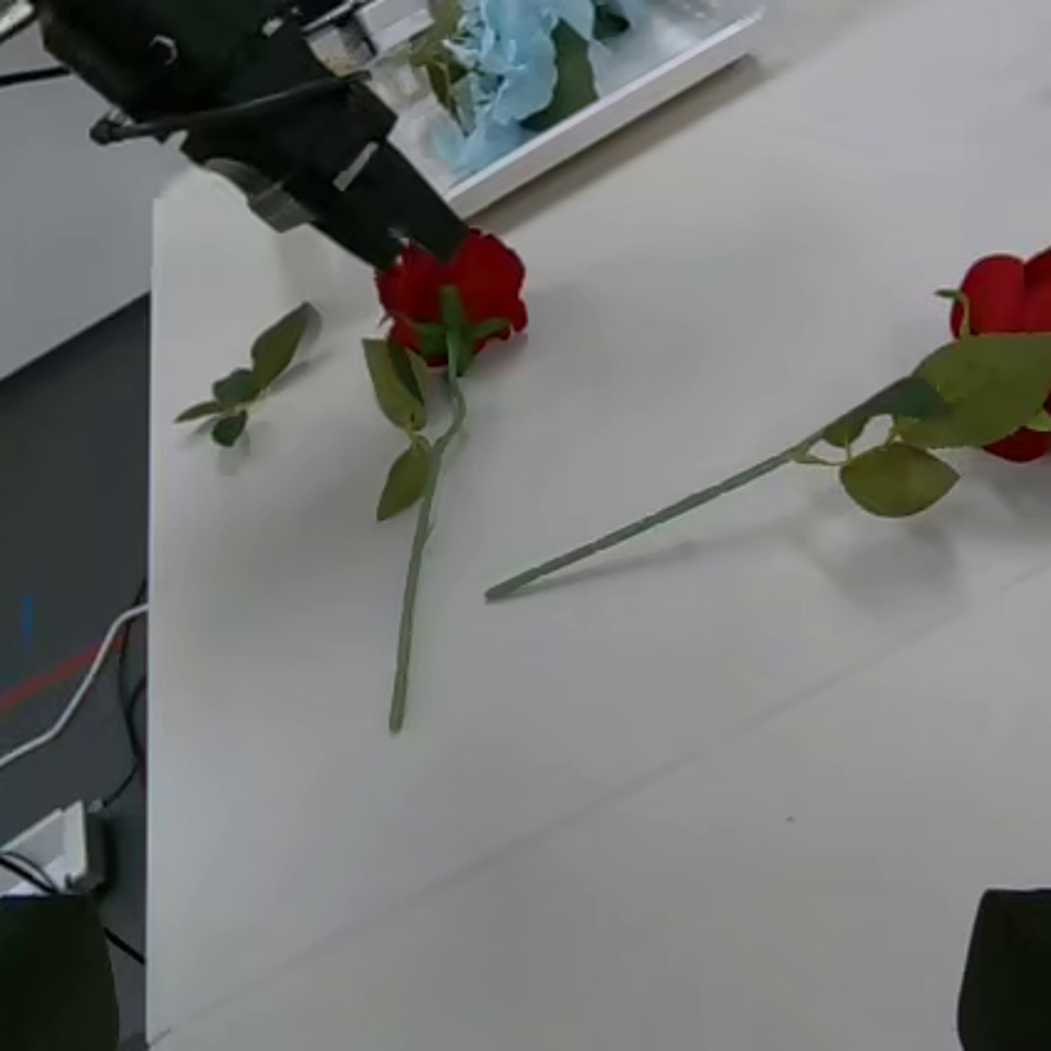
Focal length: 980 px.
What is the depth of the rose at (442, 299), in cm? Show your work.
True size ≈ 8.6 cm
Edge pixels: (389, 316), (524, 275)
Size in the image = √((524 - 389)² + (316 - 275)²) = 141 px
Depth = focal length · true size / size in the image = 980 · 8.6 / 141 = 59.8 cm
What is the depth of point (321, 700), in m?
0.495
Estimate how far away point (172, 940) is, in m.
0.440
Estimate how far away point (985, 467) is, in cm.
42.2
